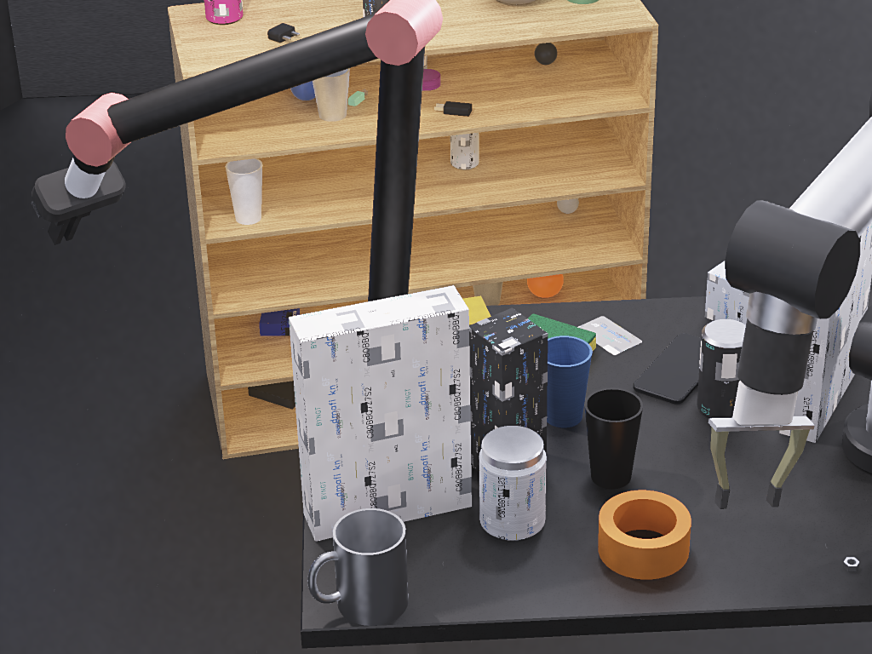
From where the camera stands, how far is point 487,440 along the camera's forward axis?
90.12 inches

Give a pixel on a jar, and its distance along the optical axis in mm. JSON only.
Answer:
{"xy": [512, 483], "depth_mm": 2267}

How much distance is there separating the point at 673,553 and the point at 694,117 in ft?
8.67

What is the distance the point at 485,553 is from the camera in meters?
2.30

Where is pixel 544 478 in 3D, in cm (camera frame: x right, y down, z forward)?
(13.1, 18.3, 229.7)

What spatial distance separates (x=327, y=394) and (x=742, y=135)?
2645 mm

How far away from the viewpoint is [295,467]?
141.03 inches

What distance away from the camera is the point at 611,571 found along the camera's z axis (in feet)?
7.45

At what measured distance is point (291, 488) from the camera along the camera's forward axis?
139.00 inches

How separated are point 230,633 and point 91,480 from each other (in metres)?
0.52

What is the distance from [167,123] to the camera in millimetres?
2266

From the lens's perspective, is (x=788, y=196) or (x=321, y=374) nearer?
(x=321, y=374)

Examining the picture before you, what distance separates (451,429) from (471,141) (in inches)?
50.62

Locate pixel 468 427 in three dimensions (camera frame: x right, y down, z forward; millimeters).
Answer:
(40, 123, 2310)

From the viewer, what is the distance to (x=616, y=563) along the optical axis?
2.26 metres

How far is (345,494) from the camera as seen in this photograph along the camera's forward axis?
7.560ft

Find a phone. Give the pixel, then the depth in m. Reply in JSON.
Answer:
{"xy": [673, 370], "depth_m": 2.603}

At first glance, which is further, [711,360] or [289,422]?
[289,422]

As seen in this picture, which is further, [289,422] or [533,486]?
[289,422]
